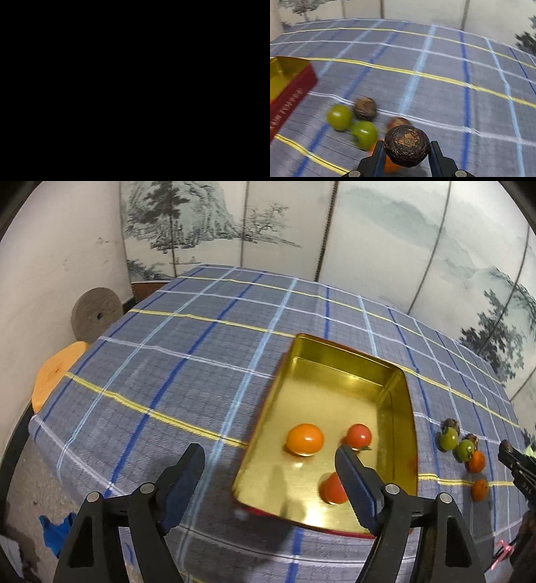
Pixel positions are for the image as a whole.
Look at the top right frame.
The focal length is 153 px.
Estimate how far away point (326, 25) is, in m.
0.53
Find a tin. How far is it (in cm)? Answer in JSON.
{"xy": [280, 108], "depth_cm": 19.6}
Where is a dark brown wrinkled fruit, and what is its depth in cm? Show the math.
Pixel: (407, 145)
Opposite edges: (385, 137), (427, 155)
Size in the image = √((427 − 385)² + (155 − 137)²) = 46 px
Actual size ≈ 3.4 cm
Distance from the camera = focal length × actual size ÷ size in the image = 153 × 3.4 ÷ 46 = 11.3 cm
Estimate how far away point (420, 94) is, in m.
0.27
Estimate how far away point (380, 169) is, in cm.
8.6
